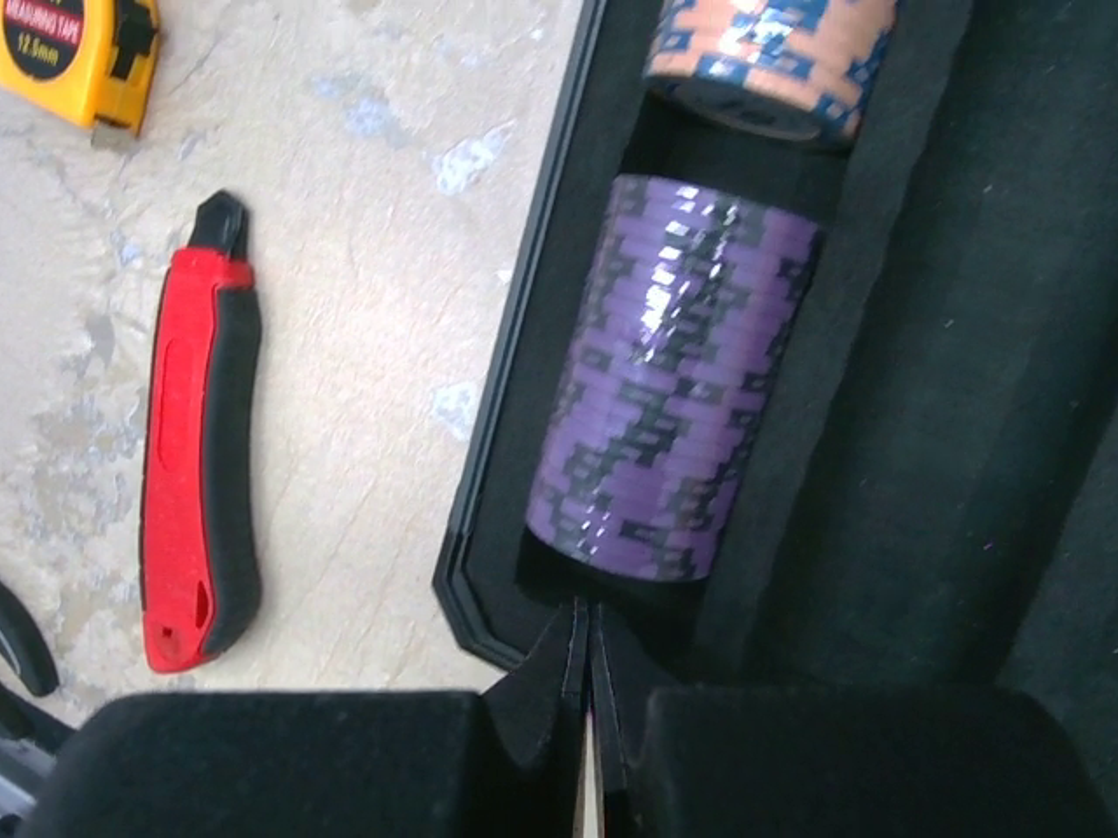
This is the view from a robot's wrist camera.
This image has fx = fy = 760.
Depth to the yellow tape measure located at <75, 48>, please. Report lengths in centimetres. About 24.1 cm.
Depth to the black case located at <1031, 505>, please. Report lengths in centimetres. About 14.1 cm.
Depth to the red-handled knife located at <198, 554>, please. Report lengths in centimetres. About 24.5 cm.
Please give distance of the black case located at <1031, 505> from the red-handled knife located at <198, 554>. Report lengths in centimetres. It's about 23.7 cm.
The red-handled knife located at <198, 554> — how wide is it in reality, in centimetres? It's about 3.1 cm across.
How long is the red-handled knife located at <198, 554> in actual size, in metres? Probably 0.152 m.
